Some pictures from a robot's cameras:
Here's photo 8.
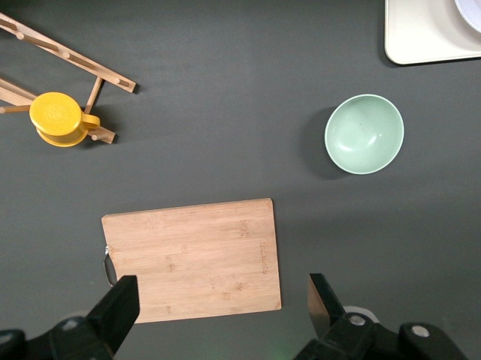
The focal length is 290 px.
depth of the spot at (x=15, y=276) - 59.2 cm
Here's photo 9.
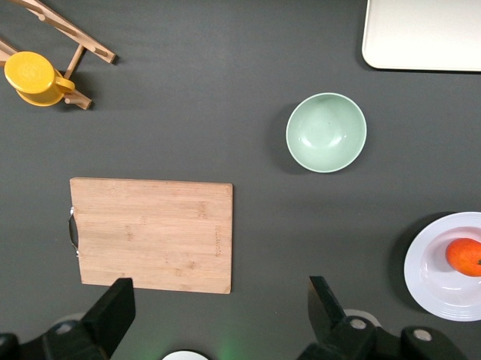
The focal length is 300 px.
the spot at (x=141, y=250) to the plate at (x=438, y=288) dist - 60.7 cm
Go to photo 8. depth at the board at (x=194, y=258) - 57.7 cm
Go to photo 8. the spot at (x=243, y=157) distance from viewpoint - 54.9 cm
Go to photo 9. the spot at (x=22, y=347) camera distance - 10.1 cm
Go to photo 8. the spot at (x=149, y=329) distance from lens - 62.1 cm
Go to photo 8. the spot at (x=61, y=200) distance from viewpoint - 56.2 cm
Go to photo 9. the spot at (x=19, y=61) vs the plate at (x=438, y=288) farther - the plate at (x=438, y=288)
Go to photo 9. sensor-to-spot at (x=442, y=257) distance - 58.1 cm
